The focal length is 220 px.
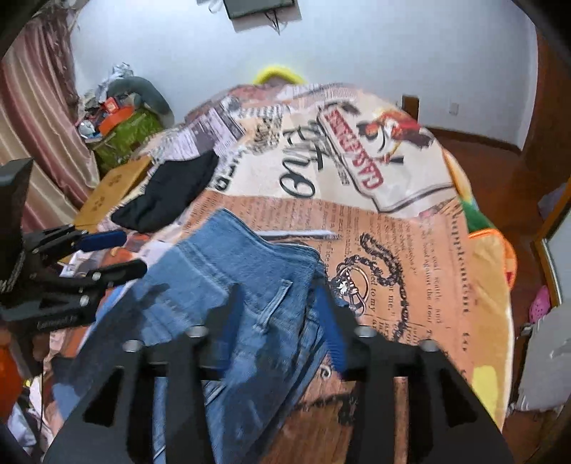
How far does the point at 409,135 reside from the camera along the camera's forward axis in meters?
0.324

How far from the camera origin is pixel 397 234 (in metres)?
0.270

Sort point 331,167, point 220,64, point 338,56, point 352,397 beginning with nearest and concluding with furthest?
point 352,397, point 331,167, point 338,56, point 220,64

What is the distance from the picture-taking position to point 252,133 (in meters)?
0.522

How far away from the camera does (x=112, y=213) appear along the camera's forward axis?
43.3 centimetres

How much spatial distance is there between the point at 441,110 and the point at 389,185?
1506 mm

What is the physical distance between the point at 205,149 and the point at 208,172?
0.165 m

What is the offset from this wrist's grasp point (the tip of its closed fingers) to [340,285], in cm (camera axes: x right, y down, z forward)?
(6.4, 1.5, 9.5)

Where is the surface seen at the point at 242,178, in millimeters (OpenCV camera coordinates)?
(-61, -97, 356)

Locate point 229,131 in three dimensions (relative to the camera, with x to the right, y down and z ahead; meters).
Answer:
(-0.136, -0.293, 0.555)

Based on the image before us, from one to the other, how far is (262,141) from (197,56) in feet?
4.058

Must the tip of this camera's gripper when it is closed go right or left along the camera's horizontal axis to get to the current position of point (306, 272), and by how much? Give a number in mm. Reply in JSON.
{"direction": "right", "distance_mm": 22}

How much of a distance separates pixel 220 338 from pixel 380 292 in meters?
0.194

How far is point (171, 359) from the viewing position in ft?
0.198

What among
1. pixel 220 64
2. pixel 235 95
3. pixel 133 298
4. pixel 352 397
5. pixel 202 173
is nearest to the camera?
pixel 352 397

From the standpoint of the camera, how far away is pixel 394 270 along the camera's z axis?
23.1 cm

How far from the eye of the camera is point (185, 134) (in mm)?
630

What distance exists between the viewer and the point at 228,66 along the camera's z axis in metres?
1.111

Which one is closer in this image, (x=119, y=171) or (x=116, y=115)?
(x=119, y=171)

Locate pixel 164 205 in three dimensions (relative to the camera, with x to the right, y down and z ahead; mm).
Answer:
(-249, -69, 434)

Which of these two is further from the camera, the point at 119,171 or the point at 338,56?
the point at 338,56

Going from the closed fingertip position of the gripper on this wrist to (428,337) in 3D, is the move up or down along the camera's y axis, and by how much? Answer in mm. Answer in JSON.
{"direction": "down", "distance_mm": 72}

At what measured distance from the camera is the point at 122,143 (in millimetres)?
1165

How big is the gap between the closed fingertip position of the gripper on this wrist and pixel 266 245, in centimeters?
9.2

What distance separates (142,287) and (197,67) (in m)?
1.585

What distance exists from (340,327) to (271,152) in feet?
1.181

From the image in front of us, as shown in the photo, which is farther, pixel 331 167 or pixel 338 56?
pixel 338 56
